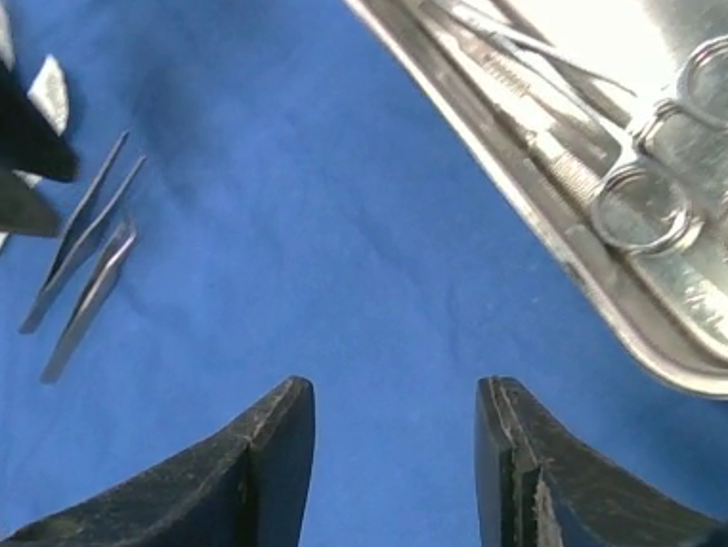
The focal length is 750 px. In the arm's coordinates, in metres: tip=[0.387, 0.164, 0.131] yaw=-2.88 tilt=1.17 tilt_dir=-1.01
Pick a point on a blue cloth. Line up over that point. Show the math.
Blue cloth: at (327, 240)
Going straight down, the gripper lands at: (593, 412)
Error right in the image ≈ -0.110 m
Error up in the image ≈ 0.074 m
Image right, in the arm's axes = (cos(yaw), sin(yaw)) = (cos(-2.88), sin(-2.88)) = (-0.966, -0.259)
Image up, in the arm's axes = (-sin(yaw), cos(yaw)) = (0.259, -0.966)
Move = error right × image right + error up × image up = -0.110 × (-0.966, -0.259) + 0.074 × (0.259, -0.966) = (0.125, -0.043) m
Target = tip + move = (0.387, 0.164) + (0.125, -0.043) = (0.512, 0.121) m
Distance to move = √(0.125² + (-0.043)²) = 0.132 m
Lined up before the move (within 0.02 m)? 0.132 ≥ 0.02, so no
